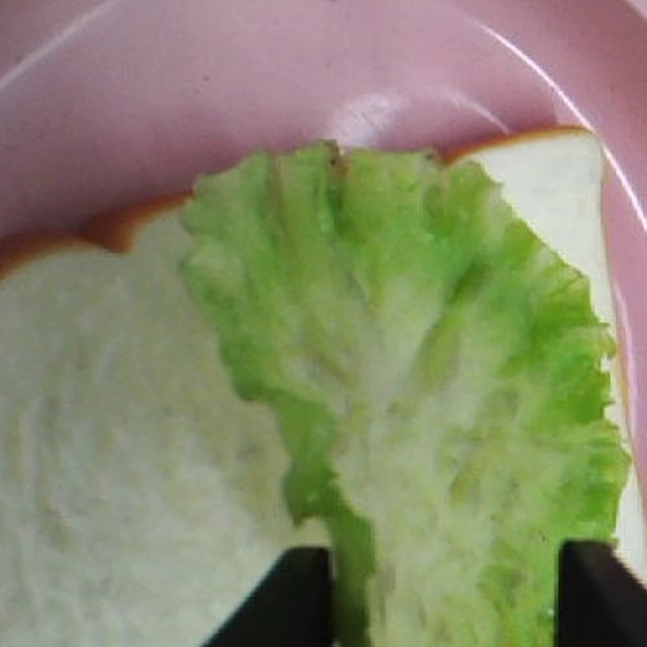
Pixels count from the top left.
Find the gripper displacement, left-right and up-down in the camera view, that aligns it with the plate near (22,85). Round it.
left by 0.07 m / up by 0.06 m

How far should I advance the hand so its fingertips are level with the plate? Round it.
0.06 m

